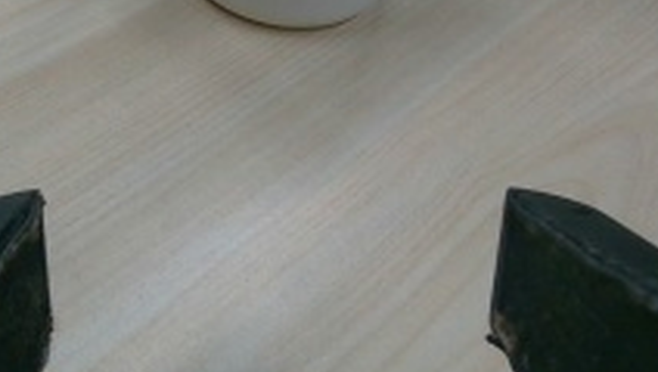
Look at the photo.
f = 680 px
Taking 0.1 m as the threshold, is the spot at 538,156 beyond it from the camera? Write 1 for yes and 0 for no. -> 1
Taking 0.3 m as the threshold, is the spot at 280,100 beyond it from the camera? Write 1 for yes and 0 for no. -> 0
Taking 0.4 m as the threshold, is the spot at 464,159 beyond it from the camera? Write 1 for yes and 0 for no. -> 0
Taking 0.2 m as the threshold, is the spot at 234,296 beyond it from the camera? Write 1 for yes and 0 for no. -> 0
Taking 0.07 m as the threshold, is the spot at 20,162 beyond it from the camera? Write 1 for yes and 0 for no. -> 1
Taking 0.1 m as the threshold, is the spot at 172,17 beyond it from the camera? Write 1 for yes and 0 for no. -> 1
